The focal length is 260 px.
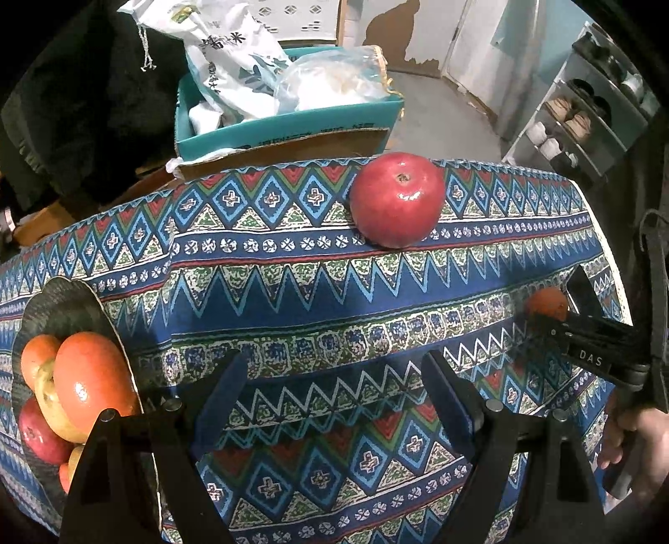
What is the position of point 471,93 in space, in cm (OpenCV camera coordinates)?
(87.0, -118.4, 110.5)

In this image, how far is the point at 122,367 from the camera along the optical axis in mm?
98

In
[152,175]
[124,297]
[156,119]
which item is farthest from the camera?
[152,175]

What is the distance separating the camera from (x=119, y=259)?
0.575ft

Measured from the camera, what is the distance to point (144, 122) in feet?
1.060

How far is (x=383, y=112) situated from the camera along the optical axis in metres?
0.335

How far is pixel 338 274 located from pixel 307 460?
0.133 m

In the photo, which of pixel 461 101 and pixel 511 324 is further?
pixel 461 101

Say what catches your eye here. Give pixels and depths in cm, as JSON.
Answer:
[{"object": "big glossy red apple", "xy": [397, 200], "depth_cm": 15.8}]

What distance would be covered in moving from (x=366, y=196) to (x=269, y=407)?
5.94 inches

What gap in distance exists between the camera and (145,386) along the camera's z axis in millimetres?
143

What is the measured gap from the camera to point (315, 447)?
0.138 metres

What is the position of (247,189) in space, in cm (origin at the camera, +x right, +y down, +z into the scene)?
(-7.1, -7.7, 19.5)

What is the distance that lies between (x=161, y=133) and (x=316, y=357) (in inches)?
22.51

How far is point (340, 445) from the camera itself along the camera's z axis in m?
0.143

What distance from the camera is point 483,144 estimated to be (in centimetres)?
92.7

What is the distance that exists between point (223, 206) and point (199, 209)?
1.9 cm
